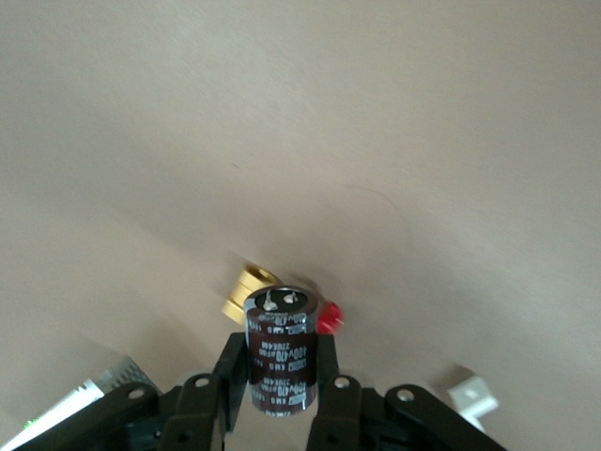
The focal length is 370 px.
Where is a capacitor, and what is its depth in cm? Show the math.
Pixel: (280, 312)
Edge pixels: (281, 286), (281, 416)
Span in pixels = 416 − 286 = 130 px
True span ≈ 5.2 cm
Depth = focal length × true span / span in pixels = 370 × 5.2 / 130 = 14.8 cm
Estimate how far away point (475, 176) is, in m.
0.241
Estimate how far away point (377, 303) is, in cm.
26.1
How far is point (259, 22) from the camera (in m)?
0.227
